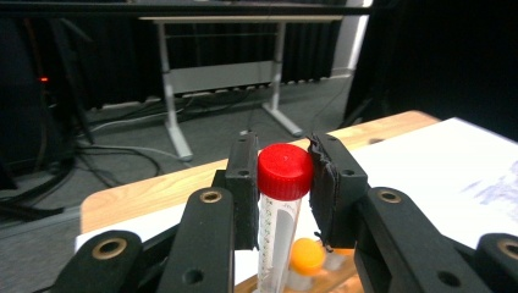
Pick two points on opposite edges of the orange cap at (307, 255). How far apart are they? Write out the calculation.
Actual size ≈ 2.0 cm
Endpoints: (305, 275), (309, 240)
Apparent size = sqrt((309 - 305)^2 + (275 - 240)^2) = 35 px
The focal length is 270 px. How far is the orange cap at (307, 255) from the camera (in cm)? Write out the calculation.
Distance from the camera = focal length * actual size / apparent size = 270 * 2.0 / 35 = 15.4 cm
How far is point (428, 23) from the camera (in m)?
1.207
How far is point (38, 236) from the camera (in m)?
1.024
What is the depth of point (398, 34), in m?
1.372
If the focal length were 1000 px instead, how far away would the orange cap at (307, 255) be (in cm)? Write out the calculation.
Distance from the camera = focal length * actual size / apparent size = 1000 * 2.0 / 35 = 57.1 cm
